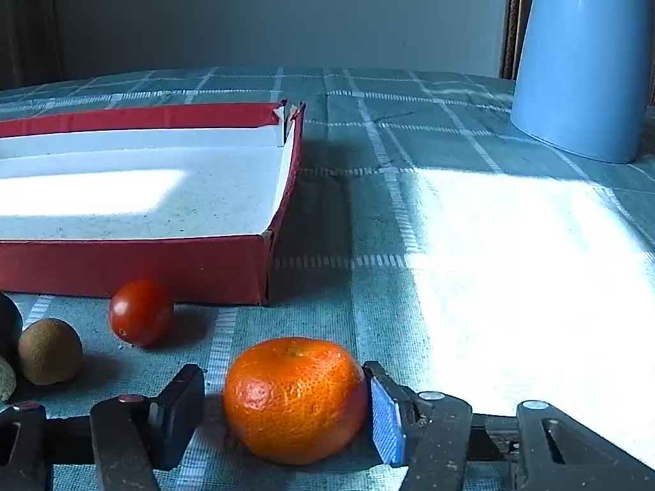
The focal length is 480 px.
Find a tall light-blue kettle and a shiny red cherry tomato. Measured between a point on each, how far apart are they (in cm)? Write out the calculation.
Tall light-blue kettle: at (583, 41), depth ≈ 33.8 cm
Shiny red cherry tomato: at (141, 312), depth ≈ 17.9 cm
Offset across the image ≈ 39.7 cm
Depth offset = 33.8 - 17.9 = 15.9 cm
Straight-line distance = sqrt(offset across the image^2 + depth offset^2) = sqrt(39.7^2 + 15.9^2) = 42.8 cm
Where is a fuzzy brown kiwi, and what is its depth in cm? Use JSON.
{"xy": [50, 351], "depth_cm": 15.9}
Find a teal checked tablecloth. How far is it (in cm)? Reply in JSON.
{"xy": [541, 284], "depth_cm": 21.4}
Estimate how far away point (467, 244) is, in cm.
24.6
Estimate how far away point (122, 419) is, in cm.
8.8
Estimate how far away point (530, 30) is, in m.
0.400
